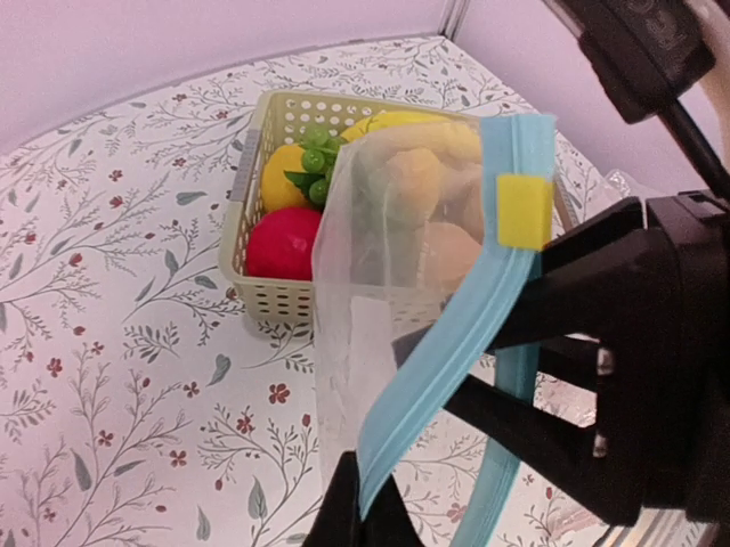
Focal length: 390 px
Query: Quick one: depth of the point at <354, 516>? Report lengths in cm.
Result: 6.4 cm
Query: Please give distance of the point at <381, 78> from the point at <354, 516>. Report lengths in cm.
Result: 56.1 cm
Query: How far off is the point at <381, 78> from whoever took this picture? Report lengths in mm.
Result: 520 mm
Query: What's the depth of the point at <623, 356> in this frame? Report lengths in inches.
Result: 2.2 in
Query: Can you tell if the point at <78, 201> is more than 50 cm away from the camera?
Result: no
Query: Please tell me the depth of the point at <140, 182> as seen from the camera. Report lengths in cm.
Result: 35.8 cm
